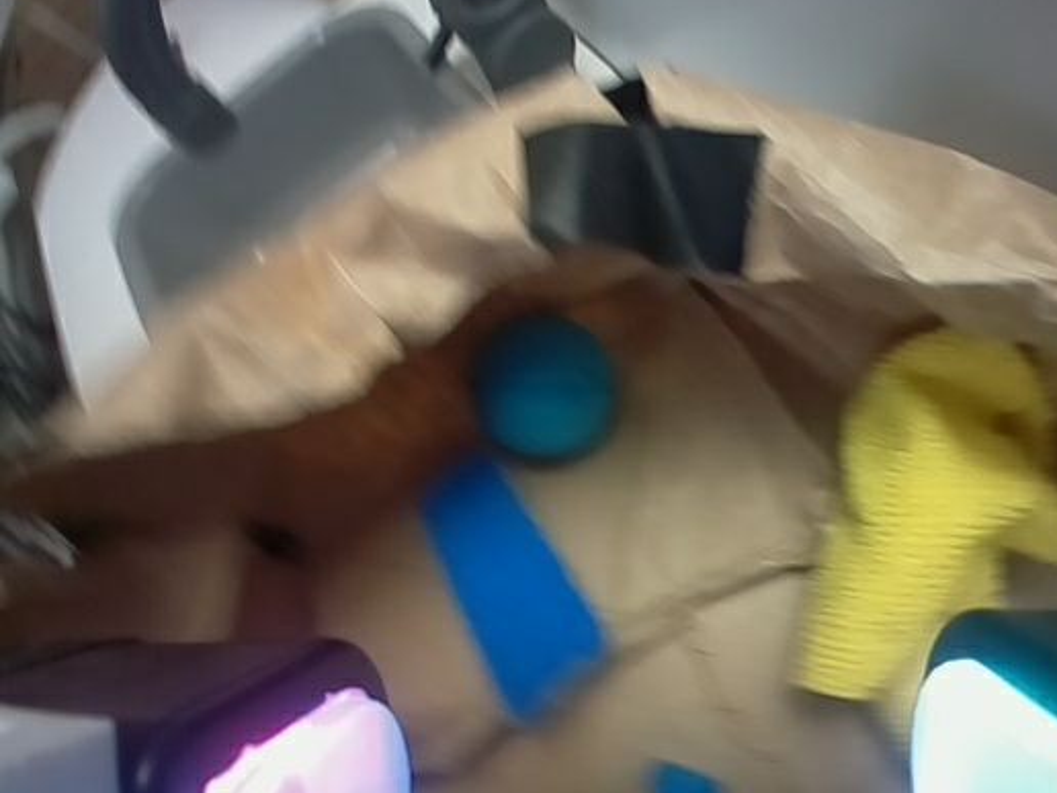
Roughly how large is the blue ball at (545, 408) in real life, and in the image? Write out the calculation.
True size ≈ 4.0 cm
Endpoints: (545, 316), (545, 464)
Size in the image = 464 − 316 = 148 px
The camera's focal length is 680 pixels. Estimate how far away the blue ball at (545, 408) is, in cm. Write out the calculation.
Distance = focal length × true size ÷ size in the image = 680 × 4.0 ÷ 148 = 18.4 cm
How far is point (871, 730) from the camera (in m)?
0.16
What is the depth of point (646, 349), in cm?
20.1
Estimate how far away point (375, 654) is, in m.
0.19
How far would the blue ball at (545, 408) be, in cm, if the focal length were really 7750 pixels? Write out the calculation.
Distance = focal length × true size ÷ size in the image = 7750 × 4.0 ÷ 148 = 209.5 cm
